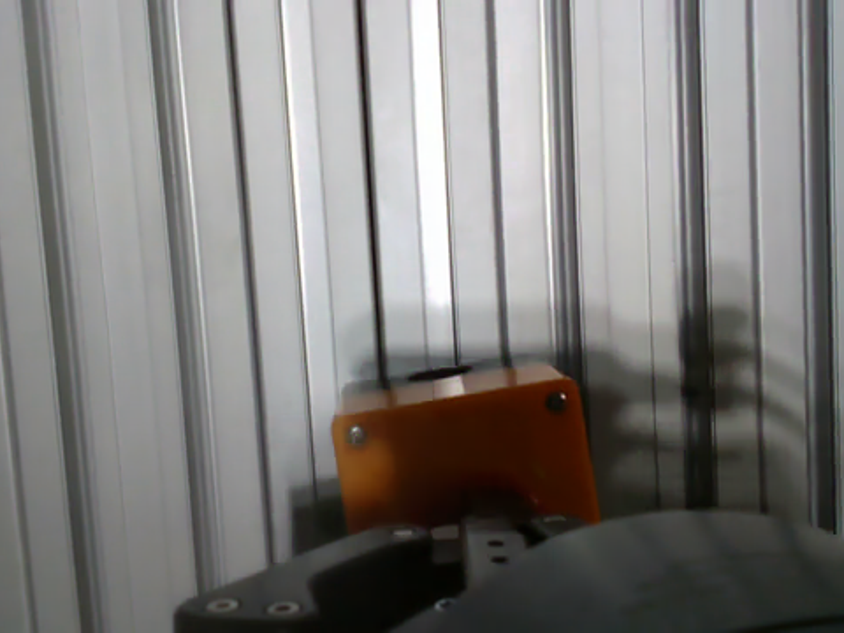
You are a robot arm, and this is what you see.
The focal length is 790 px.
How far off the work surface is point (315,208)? around 0.0 inches
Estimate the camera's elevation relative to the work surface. around 11.1 inches
